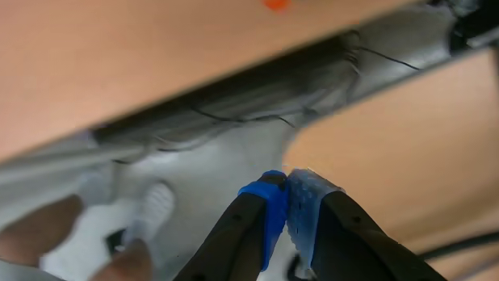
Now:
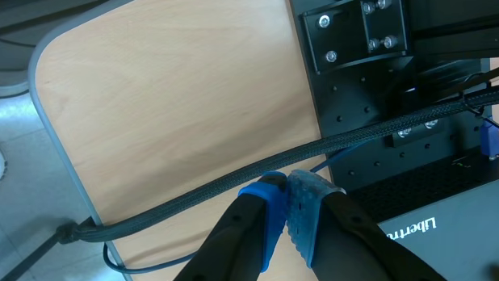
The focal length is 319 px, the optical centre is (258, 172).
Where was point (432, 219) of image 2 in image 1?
out of view
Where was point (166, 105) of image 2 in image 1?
[383, 180]
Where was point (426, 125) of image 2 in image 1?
out of view
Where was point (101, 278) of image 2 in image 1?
out of view
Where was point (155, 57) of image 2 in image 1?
[378, 142]
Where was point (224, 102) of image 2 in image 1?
[434, 179]
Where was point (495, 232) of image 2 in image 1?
out of view
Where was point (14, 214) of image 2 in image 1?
[176, 244]
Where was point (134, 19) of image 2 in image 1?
[365, 114]
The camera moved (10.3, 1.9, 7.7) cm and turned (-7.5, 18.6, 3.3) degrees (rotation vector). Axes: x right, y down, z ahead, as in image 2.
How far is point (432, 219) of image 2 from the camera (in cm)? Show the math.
Match in image 1: out of view, so can't triangulate
Depth ≈ 28.7 cm
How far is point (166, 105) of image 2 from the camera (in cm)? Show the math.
Match in image 1: (383, 180)
Lens distortion: small
Without the rotation = (383, 180) rotated by (7.5, -18.6, -3.3) degrees = (273, 135)
Parallax in x = 273 - 166 = 107 px
Pixels from centre = 273 - 258 = 15 px
Depth = (focal length · move right - pixels from centre · move ahead) / parallax = (319 · 10.3 - 15 · 7.7) / 107 = (3285.7 - 115.5) / 107 = 3170.2 / 107 = 29.6 cm
